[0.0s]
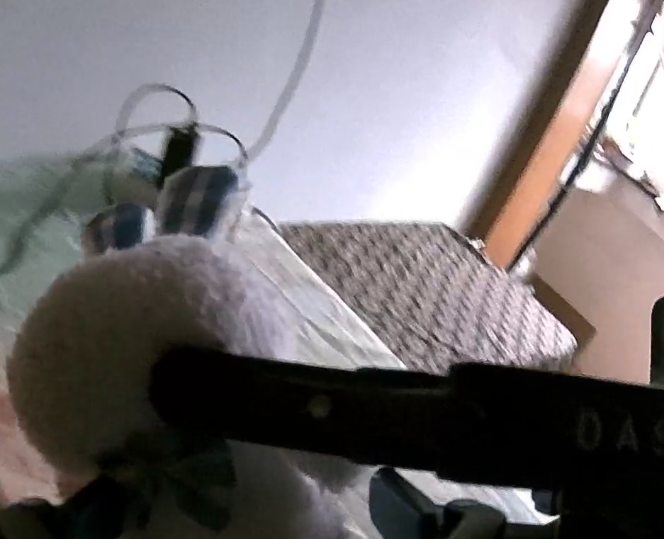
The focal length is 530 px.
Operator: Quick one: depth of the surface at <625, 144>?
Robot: 1.87 m.
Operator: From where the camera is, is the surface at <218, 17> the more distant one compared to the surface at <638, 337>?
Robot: No.
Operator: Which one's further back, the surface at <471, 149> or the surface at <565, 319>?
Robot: The surface at <565, 319>.
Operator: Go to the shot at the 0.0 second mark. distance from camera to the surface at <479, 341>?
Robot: 0.91 m.
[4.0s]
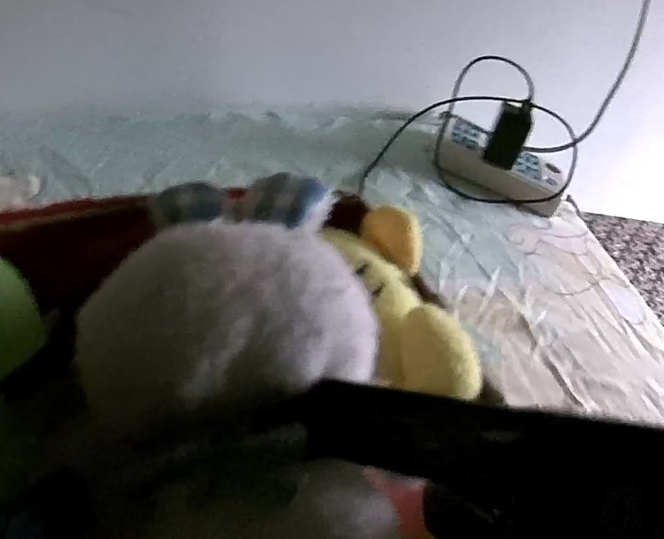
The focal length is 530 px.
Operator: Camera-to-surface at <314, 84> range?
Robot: 0.59 m.
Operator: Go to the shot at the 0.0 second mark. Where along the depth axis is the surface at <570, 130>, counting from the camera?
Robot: 1.39 m.
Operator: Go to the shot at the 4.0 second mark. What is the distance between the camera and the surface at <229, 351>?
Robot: 0.11 m.
